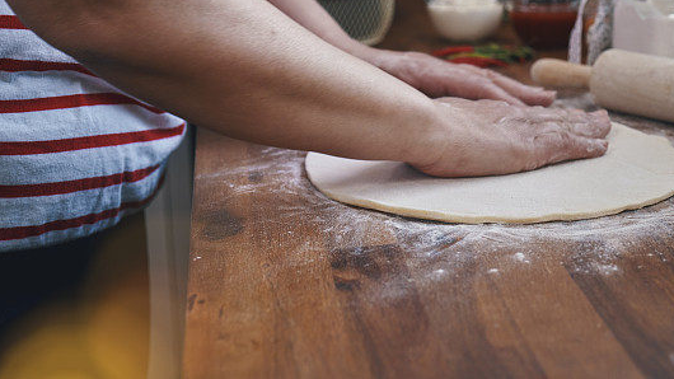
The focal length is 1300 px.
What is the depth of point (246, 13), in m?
0.93
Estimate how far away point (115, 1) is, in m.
0.89
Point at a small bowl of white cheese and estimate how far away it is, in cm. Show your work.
Pixel: (466, 13)
Opposite edges: (429, 13), (504, 10)
Size in the image = sqrt((504 - 429)^2 + (13 - 10)^2) = 75 px
Real size: about 9.1 cm
Distance from the camera = focal length * real size / size in the image = 1300 * 9.1 / 75 = 157.7 cm
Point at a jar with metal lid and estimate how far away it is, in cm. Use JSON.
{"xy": [665, 8], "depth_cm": 126.3}
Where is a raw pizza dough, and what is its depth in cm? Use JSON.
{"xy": [515, 192], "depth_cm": 104.4}
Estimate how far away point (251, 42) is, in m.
0.93
